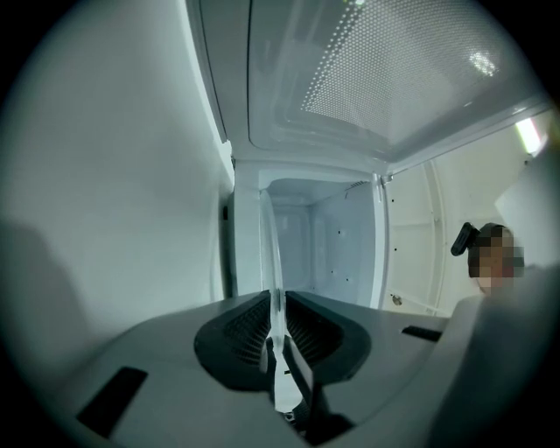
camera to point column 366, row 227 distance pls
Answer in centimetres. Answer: Approximately 20.5 cm.
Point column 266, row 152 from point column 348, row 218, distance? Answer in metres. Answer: 0.218 m
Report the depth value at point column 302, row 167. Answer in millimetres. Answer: It's roughly 153 mm from the lens.
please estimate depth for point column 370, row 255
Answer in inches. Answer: Somewhere near 7.5 in.
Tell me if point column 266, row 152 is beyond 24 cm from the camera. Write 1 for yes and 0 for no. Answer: 0
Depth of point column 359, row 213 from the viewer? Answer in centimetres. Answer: Roughly 22.3 cm.
